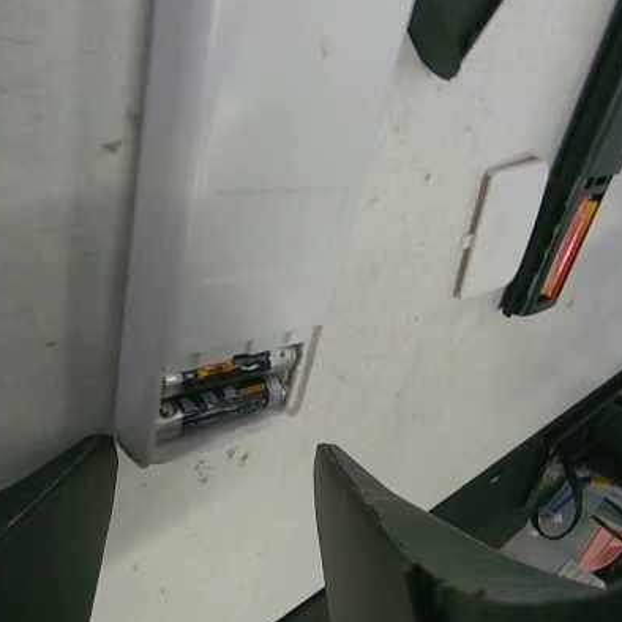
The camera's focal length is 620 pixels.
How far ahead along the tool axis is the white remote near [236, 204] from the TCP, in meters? 0.020 m
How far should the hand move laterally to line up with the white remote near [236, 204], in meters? 0.005 m right
